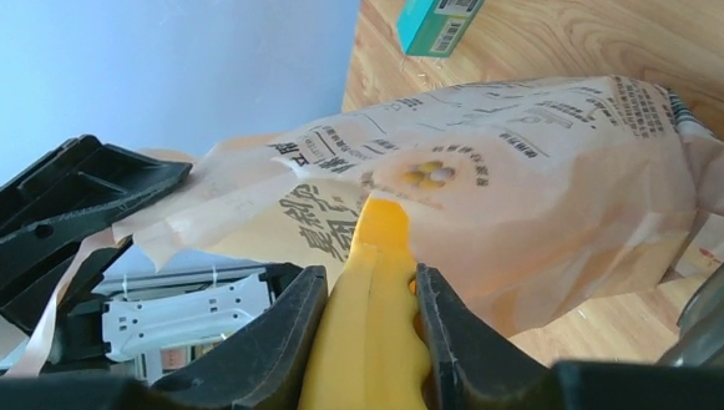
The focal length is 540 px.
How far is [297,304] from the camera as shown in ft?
0.359

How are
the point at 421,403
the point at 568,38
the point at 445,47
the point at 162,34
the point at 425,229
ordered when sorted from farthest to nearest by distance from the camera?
the point at 162,34
the point at 445,47
the point at 568,38
the point at 425,229
the point at 421,403

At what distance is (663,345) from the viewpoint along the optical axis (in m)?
0.319

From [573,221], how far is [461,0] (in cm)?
29.3

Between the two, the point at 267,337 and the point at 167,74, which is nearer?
the point at 267,337

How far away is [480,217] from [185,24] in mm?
633

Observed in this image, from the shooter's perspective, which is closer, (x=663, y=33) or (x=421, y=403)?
(x=421, y=403)

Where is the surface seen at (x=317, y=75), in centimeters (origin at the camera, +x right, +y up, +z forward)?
(-6.9, 20.2, 83.7)

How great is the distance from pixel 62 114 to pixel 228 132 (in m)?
0.233

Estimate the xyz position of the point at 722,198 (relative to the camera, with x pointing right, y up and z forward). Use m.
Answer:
(0.171, 0.003, 0.250)

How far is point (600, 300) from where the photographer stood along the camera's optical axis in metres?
0.365

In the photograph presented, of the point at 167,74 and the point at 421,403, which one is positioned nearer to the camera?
the point at 421,403

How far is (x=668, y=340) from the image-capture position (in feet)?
1.033

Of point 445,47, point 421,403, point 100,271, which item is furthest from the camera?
point 445,47

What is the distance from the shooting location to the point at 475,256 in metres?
0.220

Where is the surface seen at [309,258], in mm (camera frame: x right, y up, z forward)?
(-24, -24, 243)

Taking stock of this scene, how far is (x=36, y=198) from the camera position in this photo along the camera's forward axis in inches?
11.61

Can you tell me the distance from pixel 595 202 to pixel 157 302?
54.2cm

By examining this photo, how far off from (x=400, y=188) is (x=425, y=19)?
11.45 inches

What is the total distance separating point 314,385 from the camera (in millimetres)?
84

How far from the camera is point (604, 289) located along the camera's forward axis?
0.270 metres

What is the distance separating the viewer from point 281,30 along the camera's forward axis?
2.534ft

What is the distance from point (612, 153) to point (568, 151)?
0.022 meters
